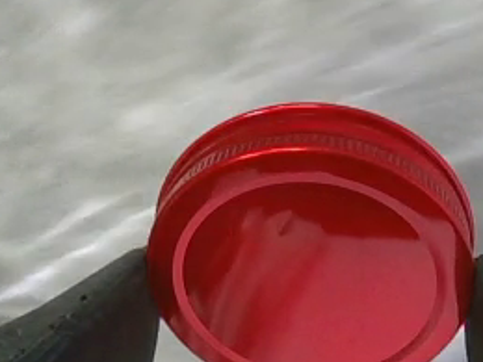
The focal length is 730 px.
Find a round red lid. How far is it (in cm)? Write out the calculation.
Pixel: (314, 251)
Edge pixels: (147, 249), (472, 249)
Span in pixels = 472 - 147 = 325 px
Physical span ≈ 6.0 cm
Depth = focal length · physical span / span in pixels = 730 · 6.0 / 325 = 13.5 cm
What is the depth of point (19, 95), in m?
0.233
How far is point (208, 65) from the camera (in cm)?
23.8
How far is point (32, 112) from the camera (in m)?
0.236
